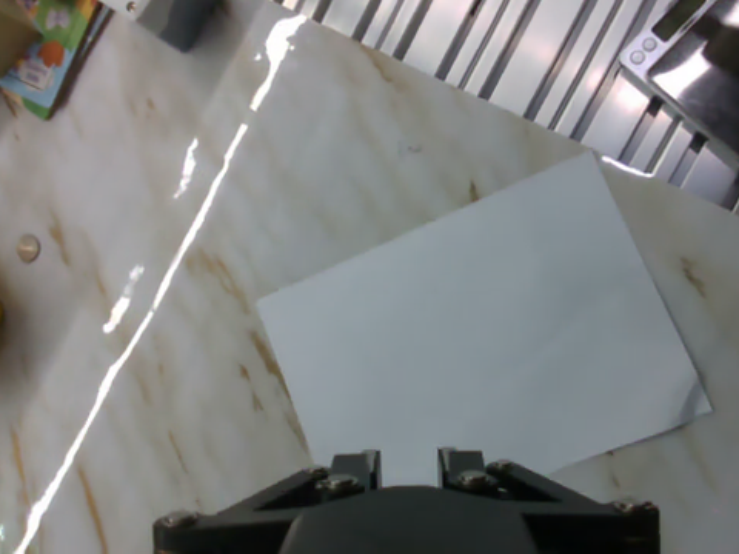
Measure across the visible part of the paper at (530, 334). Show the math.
True size ≈ 29.6 cm
Opposite edges: (307, 435), (652, 280)
Size in the image = √((652 - 307)² + (435 - 280)²) = 378 px
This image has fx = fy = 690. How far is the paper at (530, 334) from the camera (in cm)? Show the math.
Distance = focal length × true size / size in the image = 690 × 29.6 / 378 = 54.0 cm
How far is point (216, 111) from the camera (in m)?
0.602
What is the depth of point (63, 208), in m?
0.629
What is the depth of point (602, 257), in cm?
52.3
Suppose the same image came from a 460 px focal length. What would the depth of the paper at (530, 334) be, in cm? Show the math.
Distance = focal length × true size / size in the image = 460 × 29.6 / 378 = 36.0 cm
